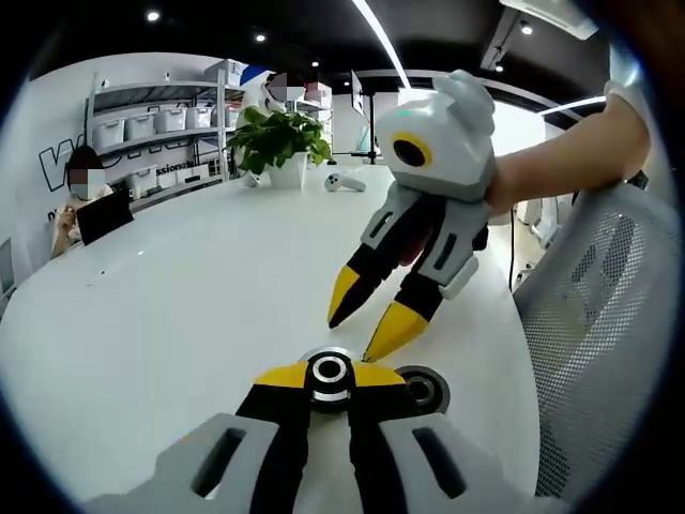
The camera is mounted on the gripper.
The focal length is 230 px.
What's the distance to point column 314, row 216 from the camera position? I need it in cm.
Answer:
~44.3 centimeters
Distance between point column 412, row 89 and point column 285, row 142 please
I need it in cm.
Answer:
~559.6 centimeters
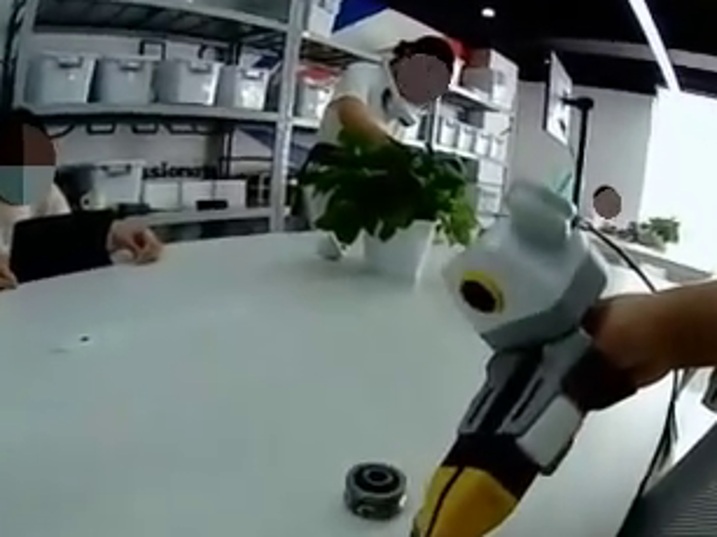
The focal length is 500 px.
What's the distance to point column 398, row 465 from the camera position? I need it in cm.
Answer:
~35.8 centimeters
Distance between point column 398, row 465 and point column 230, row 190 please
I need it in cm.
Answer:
~273.2 centimeters
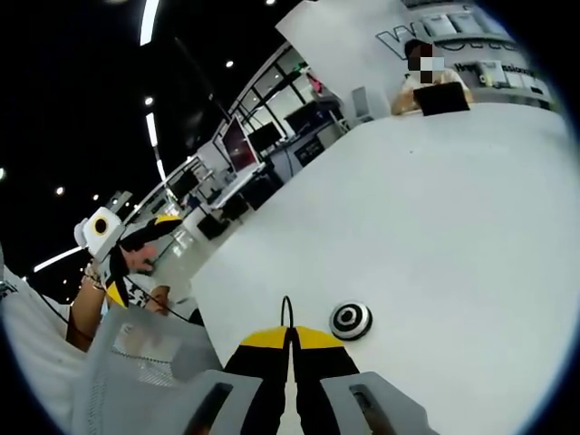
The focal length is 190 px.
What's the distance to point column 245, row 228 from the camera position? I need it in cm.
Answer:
~62.0 centimeters
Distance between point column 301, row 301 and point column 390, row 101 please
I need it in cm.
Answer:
~234.7 centimeters
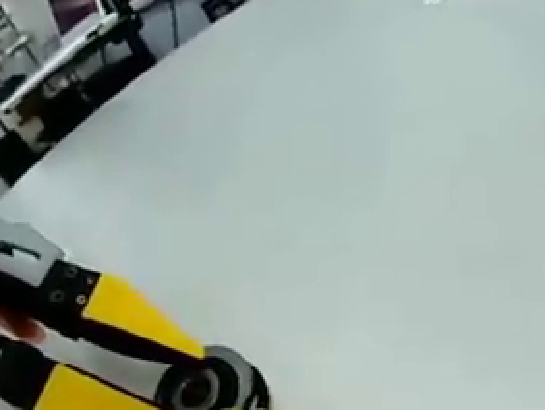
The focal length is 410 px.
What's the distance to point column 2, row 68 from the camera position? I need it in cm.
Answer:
~326.8 centimeters
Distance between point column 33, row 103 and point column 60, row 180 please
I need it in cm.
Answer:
~324.9 centimeters
